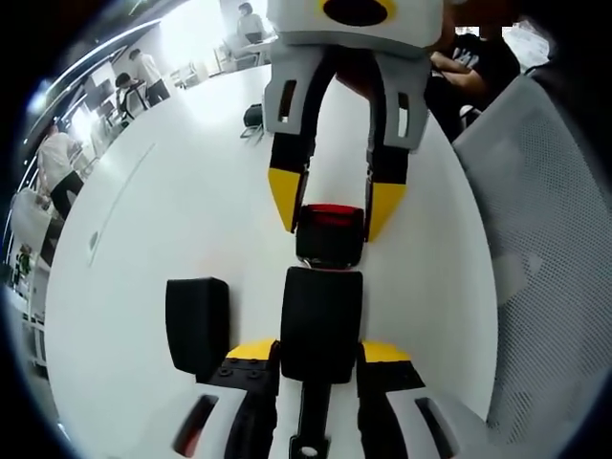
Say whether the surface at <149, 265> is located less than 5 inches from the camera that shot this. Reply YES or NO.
NO
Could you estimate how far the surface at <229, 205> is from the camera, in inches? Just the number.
7.1
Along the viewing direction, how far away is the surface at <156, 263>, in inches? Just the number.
6.3
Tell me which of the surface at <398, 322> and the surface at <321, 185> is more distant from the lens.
surface at <321, 185>
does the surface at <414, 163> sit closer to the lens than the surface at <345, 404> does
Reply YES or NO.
NO
